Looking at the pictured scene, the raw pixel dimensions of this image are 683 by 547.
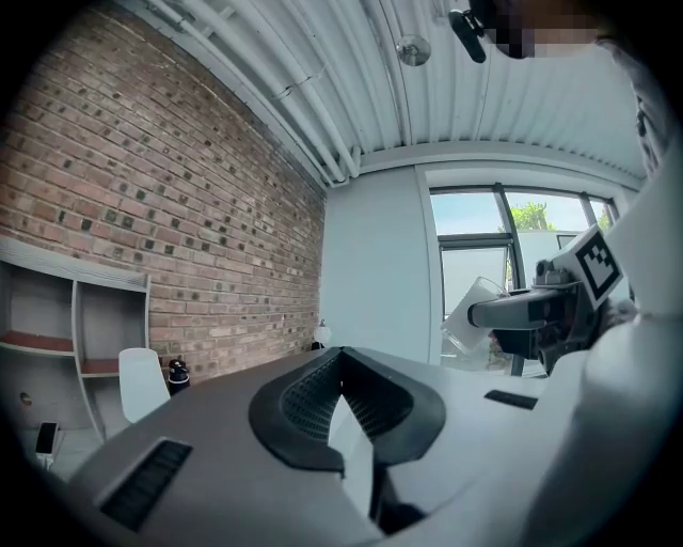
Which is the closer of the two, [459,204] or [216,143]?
[216,143]

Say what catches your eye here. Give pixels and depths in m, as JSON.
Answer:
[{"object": "held cup", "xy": [460, 312], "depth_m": 0.148}]

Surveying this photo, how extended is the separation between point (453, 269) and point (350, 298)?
1.13m

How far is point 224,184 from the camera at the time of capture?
0.70 meters

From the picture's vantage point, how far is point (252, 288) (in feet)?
2.96

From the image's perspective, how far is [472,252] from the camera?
1.46 m

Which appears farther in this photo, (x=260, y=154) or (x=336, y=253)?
(x=336, y=253)

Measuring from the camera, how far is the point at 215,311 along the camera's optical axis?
0.68m

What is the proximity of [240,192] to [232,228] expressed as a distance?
230 millimetres

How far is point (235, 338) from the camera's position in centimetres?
76.7

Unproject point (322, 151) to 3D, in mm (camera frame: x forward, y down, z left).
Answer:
(1178, -1031, 153)

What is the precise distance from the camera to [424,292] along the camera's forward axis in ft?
4.24

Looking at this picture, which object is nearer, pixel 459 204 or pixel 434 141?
pixel 434 141

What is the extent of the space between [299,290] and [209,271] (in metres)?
0.76

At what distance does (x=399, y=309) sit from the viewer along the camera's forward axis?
134.5cm

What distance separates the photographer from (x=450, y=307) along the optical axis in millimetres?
1465

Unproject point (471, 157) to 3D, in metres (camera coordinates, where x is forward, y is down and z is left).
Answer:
(1.212, -1.217, -1.376)

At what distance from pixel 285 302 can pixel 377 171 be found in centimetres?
171.5
